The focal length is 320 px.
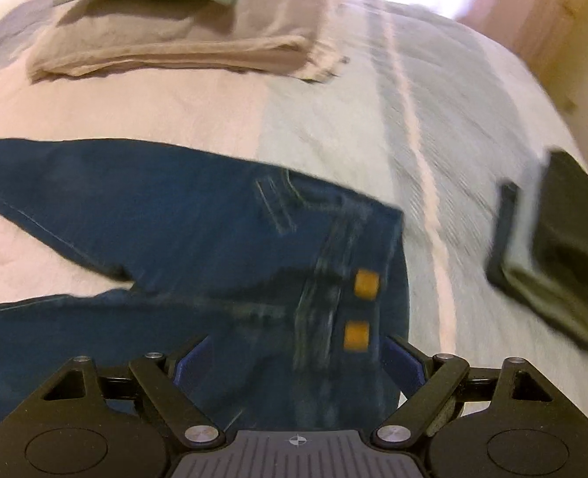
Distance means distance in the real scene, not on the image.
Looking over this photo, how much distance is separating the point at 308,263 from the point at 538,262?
29.6 centimetres

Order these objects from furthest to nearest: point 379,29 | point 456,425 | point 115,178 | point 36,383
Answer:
point 379,29 > point 115,178 > point 36,383 > point 456,425

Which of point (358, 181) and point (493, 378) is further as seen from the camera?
point (358, 181)

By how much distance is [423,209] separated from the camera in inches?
16.79

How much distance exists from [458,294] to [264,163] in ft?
1.010

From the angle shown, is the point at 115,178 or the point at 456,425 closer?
the point at 456,425

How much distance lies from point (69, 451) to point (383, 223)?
0.383 meters

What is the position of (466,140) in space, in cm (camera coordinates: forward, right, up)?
(51.5, 31.0, 18.4)

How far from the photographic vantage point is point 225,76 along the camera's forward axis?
1.802 feet

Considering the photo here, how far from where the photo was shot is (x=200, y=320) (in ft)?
0.994

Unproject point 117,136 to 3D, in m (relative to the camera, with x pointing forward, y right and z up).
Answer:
(0.463, -0.288, 0.173)

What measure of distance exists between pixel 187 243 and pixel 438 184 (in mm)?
362

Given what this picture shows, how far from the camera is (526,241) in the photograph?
1.154 ft

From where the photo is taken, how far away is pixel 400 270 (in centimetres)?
36.1

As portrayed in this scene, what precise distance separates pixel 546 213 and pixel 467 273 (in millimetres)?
142

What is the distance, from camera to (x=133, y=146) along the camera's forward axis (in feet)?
1.457

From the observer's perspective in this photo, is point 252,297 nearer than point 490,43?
Yes

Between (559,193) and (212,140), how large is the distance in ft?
1.669

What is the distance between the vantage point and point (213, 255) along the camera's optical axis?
35.0 cm

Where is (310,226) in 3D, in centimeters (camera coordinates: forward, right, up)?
(37.3, 1.9, 1.5)

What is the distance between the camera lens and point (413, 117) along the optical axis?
525mm

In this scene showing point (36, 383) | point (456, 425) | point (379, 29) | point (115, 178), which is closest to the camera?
point (456, 425)

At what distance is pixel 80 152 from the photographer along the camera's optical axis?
438 mm
